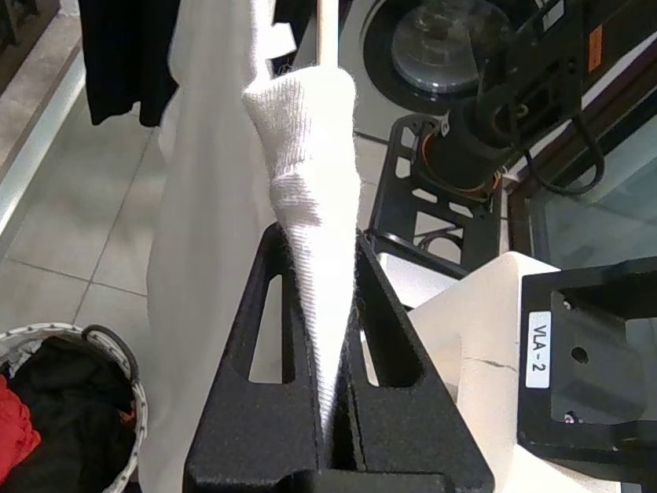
### closer one? the spot at pixel (528,388) / the spot at pixel (475,123)
The spot at pixel (528,388)

### Along the viewing direction, how far away is the spot at pixel (81,405)?
~87.0 centimetres

### Answer this for the image: the spot at pixel (116,434) closer to the camera than the spot at pixel (541,453)? Yes or no?
No

### Is the spot at pixel (546,113) nearer to the camera than the spot at pixel (103,171), or the other way round?
The spot at pixel (546,113)

### Estimate, in the real 3D scene, the distance from the spot at pixel (528,388) to the spot at pixel (475,123).
~35.2 centimetres

### Distance between the spot at pixel (541,453) and the spot at pixel (81,405) please
~85.7 centimetres

